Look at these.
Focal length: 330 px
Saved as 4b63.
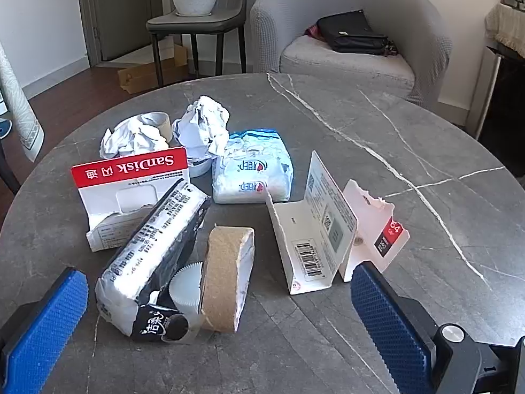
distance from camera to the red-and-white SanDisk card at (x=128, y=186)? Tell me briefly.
Around 21.1 centimetres.
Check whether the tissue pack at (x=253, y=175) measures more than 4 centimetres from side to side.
Yes
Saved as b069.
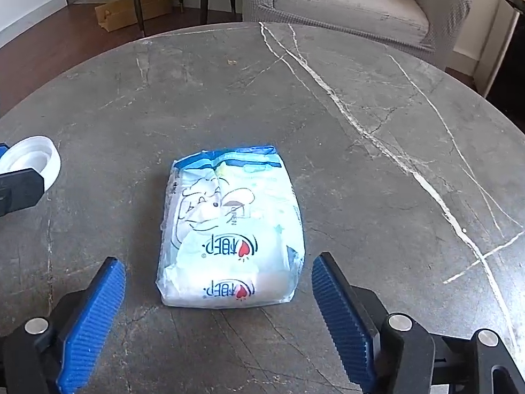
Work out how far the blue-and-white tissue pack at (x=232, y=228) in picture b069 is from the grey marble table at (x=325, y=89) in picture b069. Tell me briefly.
Estimated: 15.0 centimetres.
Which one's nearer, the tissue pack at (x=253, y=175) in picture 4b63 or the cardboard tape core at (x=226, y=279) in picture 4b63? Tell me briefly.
Looks like the cardboard tape core.
